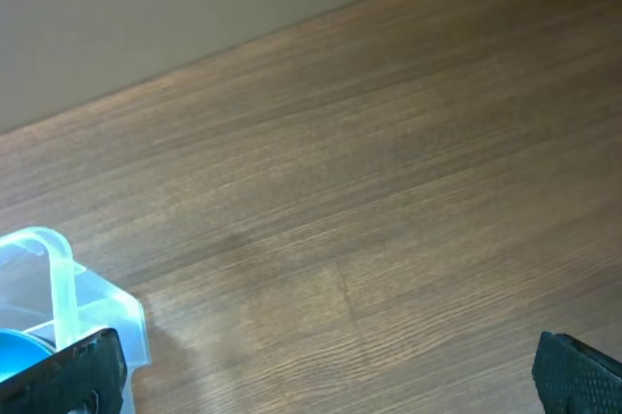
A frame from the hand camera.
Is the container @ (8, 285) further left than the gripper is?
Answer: yep
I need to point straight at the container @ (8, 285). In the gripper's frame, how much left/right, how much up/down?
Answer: It's 24.7 centimeters to the left and 12.2 centimeters down.
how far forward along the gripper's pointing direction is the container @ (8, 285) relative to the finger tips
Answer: Around 18.5 centimeters to go.
